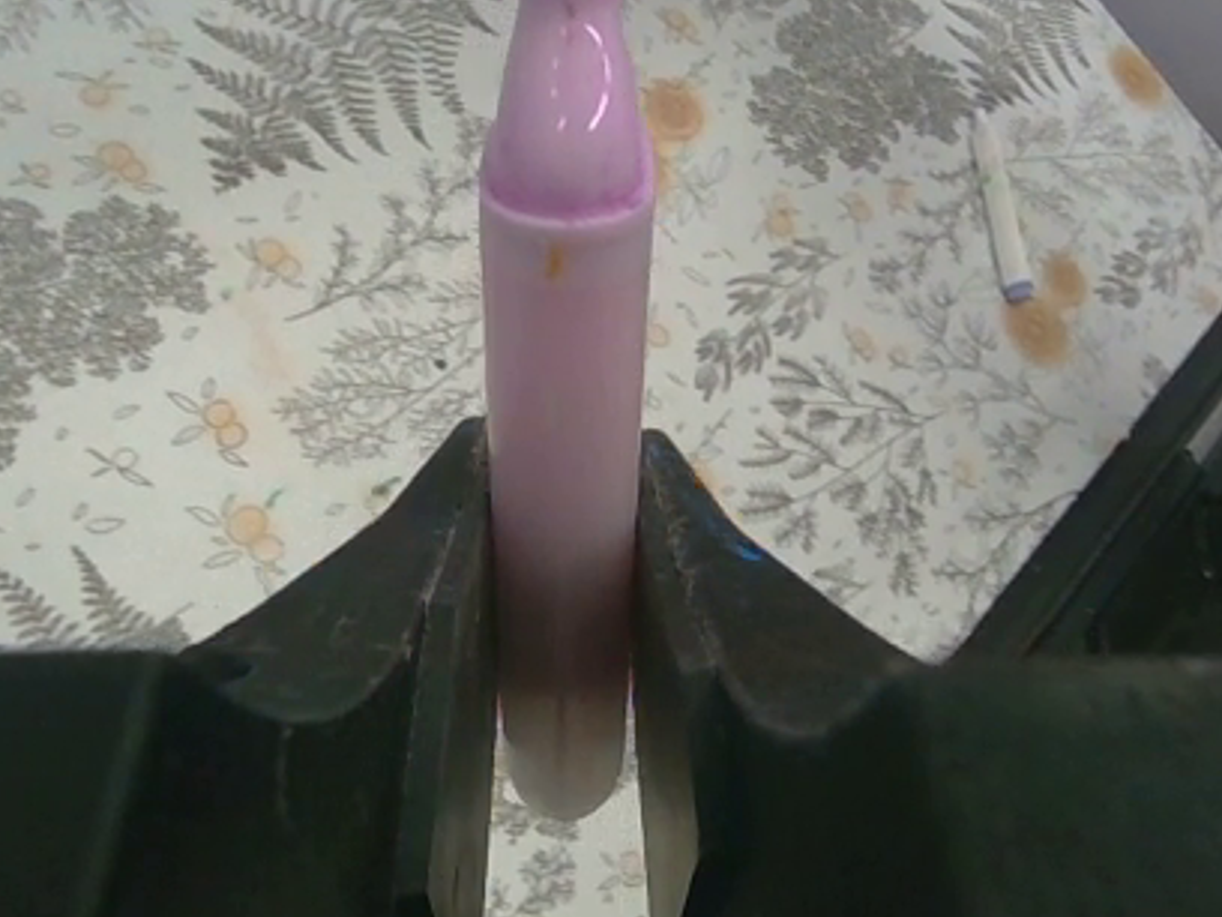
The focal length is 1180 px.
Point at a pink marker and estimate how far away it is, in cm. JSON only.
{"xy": [570, 145], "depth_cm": 9.0}
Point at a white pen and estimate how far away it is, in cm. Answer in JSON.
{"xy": [1001, 208], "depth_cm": 56.4}
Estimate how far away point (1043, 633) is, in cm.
48.2
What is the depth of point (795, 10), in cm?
56.7
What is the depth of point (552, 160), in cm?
9.0
